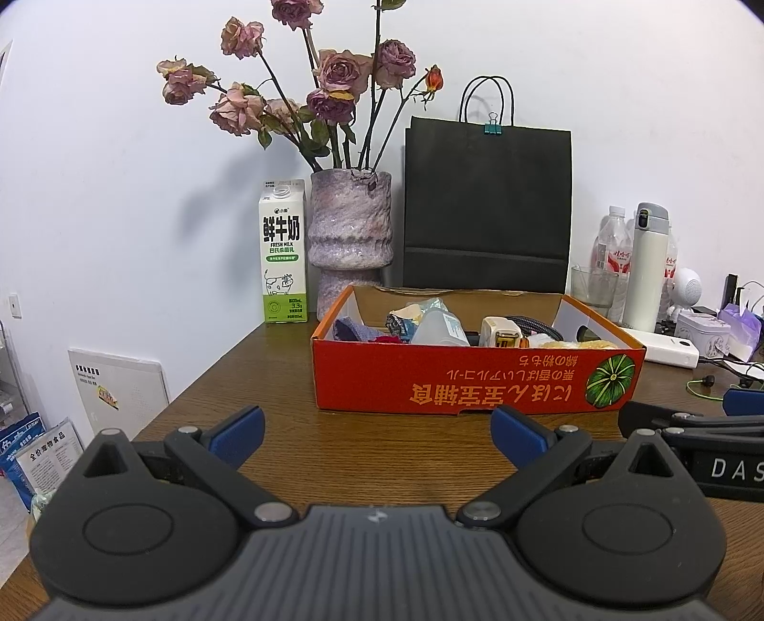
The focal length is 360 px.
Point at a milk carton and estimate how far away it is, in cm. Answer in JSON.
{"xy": [282, 251], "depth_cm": 54.6}
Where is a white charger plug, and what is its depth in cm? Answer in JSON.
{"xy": [501, 334], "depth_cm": 34.5}
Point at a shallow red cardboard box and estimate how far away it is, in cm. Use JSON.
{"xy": [449, 382], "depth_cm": 30.5}
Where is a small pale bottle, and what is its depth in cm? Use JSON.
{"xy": [440, 329], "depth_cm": 34.7}
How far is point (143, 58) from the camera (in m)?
0.54
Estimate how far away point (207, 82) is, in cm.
40.3
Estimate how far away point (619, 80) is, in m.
0.47
